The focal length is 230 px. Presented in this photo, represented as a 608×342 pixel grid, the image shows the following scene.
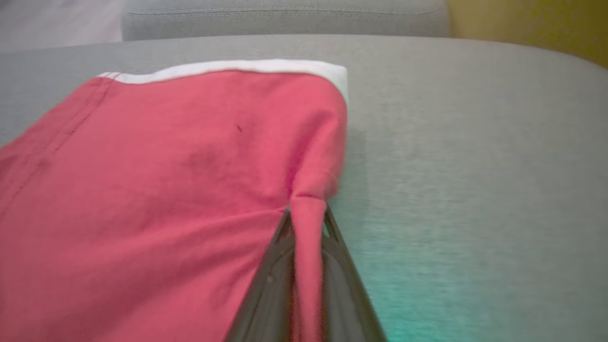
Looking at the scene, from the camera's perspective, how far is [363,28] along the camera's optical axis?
34.4 centimetres

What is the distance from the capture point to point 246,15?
1.124 feet

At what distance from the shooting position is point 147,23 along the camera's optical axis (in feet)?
1.171

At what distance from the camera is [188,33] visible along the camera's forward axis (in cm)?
35.8

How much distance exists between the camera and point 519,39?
32.8 centimetres

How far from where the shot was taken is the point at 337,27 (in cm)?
34.5

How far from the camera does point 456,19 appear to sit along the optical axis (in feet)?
1.179

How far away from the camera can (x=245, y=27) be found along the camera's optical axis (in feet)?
1.146

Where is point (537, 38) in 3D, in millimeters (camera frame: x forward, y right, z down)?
(316, 337, -220)

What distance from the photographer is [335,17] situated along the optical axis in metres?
0.339
